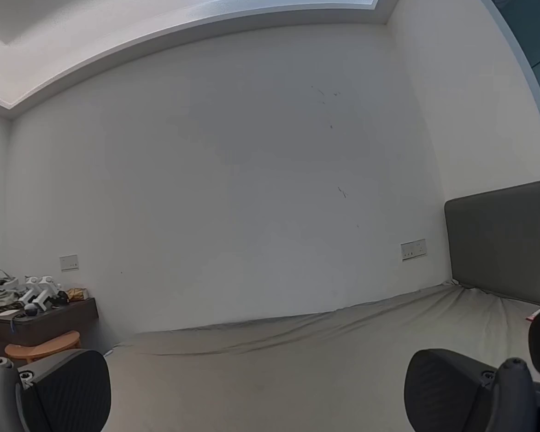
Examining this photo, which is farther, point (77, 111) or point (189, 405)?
point (77, 111)

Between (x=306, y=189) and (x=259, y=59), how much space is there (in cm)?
90.0

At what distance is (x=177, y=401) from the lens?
2.171ft

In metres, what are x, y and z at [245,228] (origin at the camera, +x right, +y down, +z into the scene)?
(-0.133, 0.066, 1.405)

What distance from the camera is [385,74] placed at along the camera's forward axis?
4.806 ft

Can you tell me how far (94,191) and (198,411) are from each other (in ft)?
4.72

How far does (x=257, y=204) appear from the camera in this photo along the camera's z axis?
4.638ft

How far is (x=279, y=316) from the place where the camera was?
137.0 centimetres

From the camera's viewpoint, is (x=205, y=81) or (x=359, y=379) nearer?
(x=359, y=379)

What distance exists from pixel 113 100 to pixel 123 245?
99.9 centimetres

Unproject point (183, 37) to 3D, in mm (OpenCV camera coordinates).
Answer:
(-574, -1220, 1455)

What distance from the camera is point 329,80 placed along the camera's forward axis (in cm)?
146.4

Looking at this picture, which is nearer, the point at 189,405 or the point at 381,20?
the point at 189,405

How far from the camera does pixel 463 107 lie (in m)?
1.06

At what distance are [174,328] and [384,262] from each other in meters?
1.27

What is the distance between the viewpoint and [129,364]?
0.93m

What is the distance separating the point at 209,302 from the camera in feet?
4.53

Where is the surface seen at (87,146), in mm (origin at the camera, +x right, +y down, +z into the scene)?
(-1229, -483, 1453)

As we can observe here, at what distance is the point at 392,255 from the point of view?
138.4 centimetres

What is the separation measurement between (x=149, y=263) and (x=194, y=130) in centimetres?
82.3

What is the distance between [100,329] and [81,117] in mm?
1492
